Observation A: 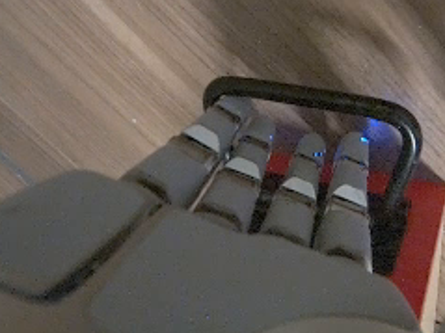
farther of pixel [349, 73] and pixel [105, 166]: pixel [105, 166]
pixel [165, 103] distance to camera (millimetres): 276
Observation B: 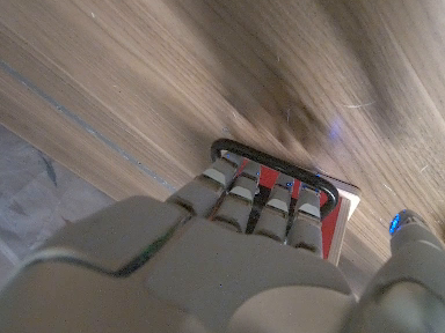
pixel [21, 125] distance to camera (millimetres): 518
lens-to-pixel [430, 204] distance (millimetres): 181
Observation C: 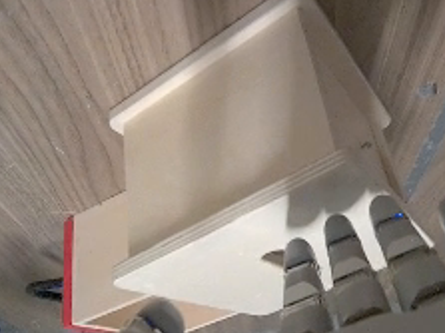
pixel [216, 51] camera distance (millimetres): 256
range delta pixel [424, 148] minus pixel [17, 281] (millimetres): -112
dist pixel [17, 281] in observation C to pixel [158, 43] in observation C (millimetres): 330
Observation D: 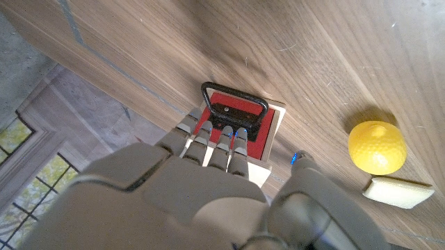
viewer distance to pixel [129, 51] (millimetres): 307
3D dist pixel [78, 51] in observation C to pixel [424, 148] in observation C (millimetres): 282
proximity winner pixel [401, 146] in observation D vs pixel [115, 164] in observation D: pixel [115, 164] in observation D
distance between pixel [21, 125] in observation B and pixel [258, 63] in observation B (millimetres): 483
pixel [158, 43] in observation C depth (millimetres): 258
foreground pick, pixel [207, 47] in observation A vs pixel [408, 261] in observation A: pixel [408, 261] in observation A
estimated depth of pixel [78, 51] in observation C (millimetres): 258
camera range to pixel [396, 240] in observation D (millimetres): 575
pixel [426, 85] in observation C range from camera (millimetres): 308
